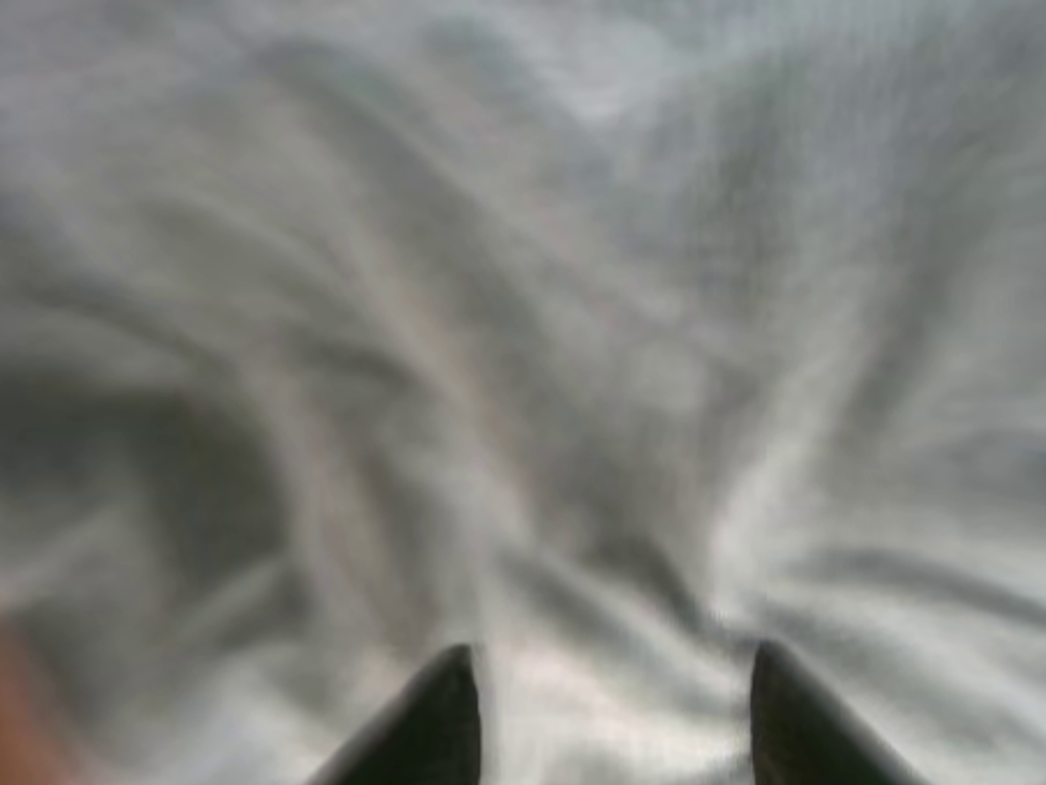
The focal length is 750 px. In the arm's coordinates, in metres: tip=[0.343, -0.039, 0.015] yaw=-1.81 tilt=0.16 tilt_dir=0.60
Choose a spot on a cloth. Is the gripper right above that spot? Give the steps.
Cloth: at (606, 338)
Spot straight below the gripper: (630, 594)
Gap right in the picture ≈ -0.004 m
Gap up in the picture ≈ 0.040 m
Picture right, in the arm's axes = (cos(yaw), sin(yaw)) = (cos(-1.81), sin(-1.81)) = (-0.237, -0.972)
Picture up, in the arm's axes = (-sin(yaw), cos(yaw)) = (0.972, -0.237)
Move = gap right × picture right + gap up × picture up = -0.004 × (-0.237, -0.972) + 0.040 × (0.972, -0.237) = (0.040, -0.006) m
Target = tip + move = (0.343, -0.039) + (0.040, -0.006) = (0.383, -0.045) m
Length of the move = √(0.040² + (-0.006)²) = 0.040 m
Lined up (within 0.02 m)? 0.040 ≥ 0.02, so no
